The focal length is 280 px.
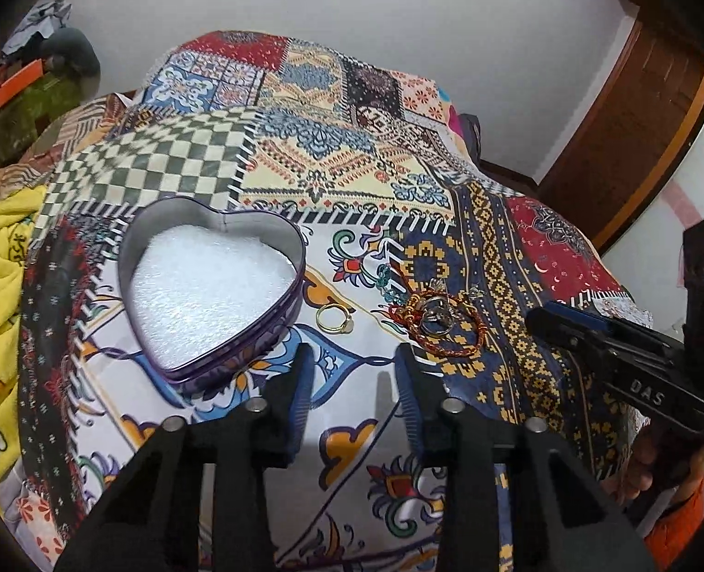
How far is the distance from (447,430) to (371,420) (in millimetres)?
65

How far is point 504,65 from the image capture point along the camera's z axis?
41.09 inches

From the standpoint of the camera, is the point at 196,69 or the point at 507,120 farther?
the point at 507,120

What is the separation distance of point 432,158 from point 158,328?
0.511 metres

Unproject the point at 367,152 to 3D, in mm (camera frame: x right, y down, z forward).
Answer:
(13, -116, 227)

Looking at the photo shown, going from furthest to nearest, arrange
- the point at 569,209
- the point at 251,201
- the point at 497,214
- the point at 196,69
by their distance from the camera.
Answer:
1. the point at 569,209
2. the point at 196,69
3. the point at 497,214
4. the point at 251,201

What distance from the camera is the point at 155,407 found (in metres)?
0.098

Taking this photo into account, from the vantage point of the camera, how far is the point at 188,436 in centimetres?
6.3

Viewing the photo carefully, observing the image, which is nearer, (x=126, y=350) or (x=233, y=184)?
(x=126, y=350)

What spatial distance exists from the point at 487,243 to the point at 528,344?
0.096 m

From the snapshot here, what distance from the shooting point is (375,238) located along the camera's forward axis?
19.8 cm

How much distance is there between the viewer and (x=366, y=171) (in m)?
0.213

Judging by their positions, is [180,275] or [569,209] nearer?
[180,275]

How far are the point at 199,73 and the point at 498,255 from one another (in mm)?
569

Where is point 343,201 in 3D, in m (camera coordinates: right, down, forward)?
(-0.006, -0.059, 0.194)

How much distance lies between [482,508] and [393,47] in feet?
5.029

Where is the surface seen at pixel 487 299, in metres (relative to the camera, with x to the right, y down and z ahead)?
(0.111, 0.011, 0.214)

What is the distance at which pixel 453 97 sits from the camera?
1251 mm

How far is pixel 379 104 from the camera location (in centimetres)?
49.7

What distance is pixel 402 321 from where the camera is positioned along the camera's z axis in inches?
6.84

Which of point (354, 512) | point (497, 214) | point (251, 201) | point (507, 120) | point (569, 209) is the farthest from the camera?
point (569, 209)

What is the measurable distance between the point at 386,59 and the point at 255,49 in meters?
0.937

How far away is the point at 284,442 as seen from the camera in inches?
2.69
